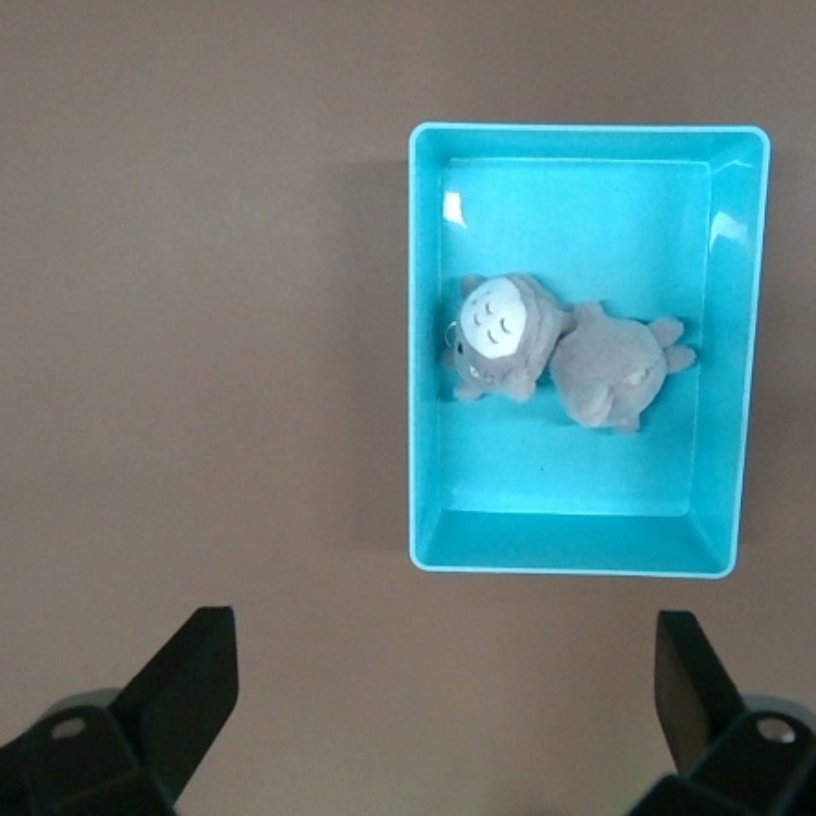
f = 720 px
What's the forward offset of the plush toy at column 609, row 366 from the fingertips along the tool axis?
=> 37.1 cm
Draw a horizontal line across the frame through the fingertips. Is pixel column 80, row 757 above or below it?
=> below
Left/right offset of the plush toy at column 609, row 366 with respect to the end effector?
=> right by 9.7 cm
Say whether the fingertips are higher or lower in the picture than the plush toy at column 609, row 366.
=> lower
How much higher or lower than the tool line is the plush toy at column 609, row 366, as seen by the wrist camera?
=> up by 4.2 cm
